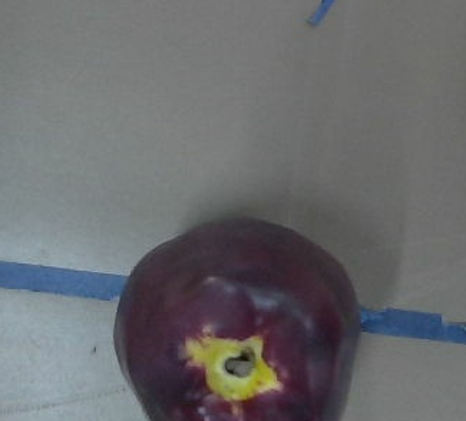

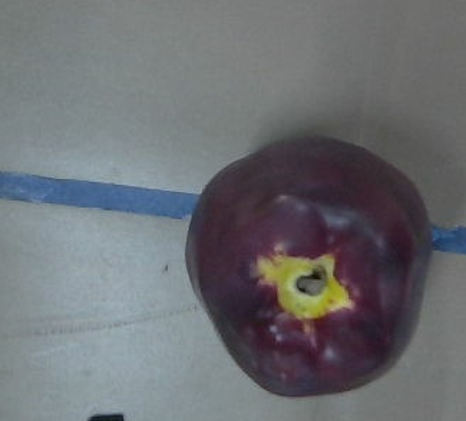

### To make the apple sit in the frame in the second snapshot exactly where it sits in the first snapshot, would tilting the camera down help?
no

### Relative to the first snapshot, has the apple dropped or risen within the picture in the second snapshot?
risen

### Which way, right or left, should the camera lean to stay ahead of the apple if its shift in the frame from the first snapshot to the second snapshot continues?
right

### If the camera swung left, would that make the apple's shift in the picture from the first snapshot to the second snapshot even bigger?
yes

